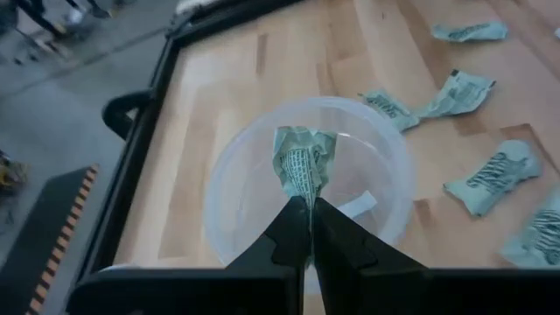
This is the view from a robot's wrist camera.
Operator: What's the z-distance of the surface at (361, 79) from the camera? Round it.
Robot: 28 cm.
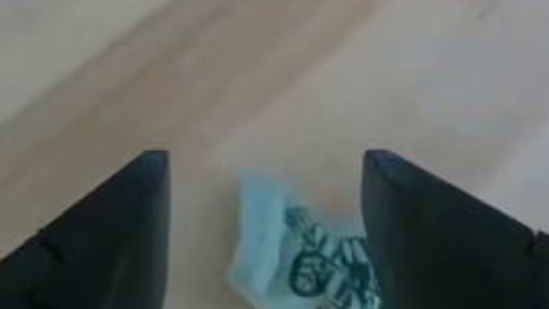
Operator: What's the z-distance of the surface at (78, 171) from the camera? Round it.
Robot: 13 cm.
